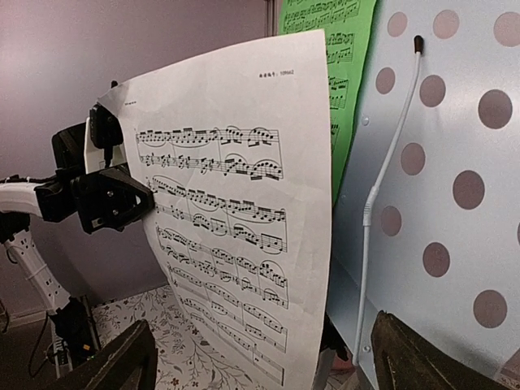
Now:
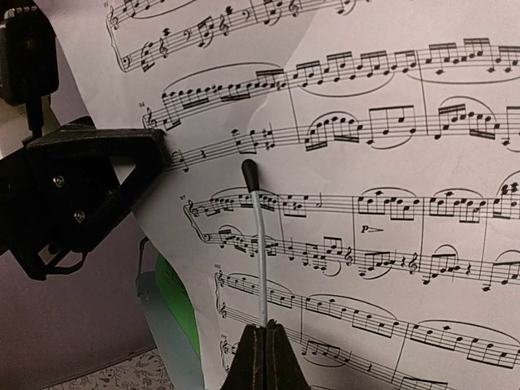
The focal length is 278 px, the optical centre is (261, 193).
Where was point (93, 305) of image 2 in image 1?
hidden
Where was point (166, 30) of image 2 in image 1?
moved
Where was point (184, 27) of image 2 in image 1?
moved
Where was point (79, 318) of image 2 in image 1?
hidden
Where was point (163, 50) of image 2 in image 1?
moved
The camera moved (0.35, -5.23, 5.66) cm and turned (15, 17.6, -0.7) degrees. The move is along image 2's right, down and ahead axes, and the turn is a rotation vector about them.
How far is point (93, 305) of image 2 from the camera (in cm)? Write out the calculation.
Same point in image 1: hidden, so can't triangulate
Depth: about 68.0 cm
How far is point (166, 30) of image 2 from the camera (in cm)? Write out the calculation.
Same point in image 1: it moved, so can't triangulate
Depth: about 8.1 cm
